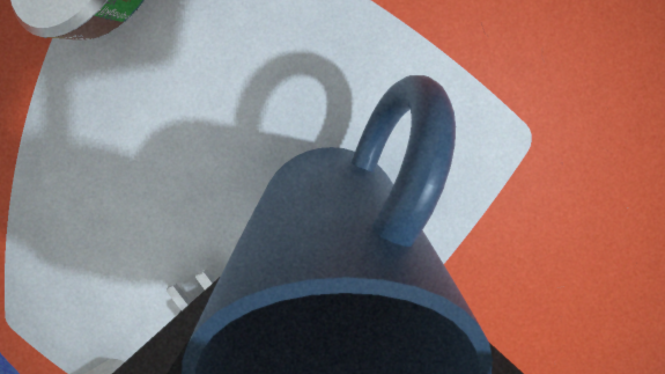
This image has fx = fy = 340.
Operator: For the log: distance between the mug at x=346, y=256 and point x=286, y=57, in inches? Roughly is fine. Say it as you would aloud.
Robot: Four inches.
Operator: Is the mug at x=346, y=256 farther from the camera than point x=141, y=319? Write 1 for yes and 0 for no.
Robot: 0
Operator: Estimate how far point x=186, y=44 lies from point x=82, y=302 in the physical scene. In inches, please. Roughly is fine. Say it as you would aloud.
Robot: Seven inches.
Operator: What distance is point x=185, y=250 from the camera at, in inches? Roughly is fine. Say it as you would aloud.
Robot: Seven inches.
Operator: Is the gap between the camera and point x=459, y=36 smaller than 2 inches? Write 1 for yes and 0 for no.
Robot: 0
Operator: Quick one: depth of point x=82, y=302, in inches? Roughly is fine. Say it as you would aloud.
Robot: Seven inches.
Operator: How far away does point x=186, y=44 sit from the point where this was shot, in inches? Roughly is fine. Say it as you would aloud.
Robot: Six inches.
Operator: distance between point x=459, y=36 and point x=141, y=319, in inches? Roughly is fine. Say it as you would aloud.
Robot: Ten inches.
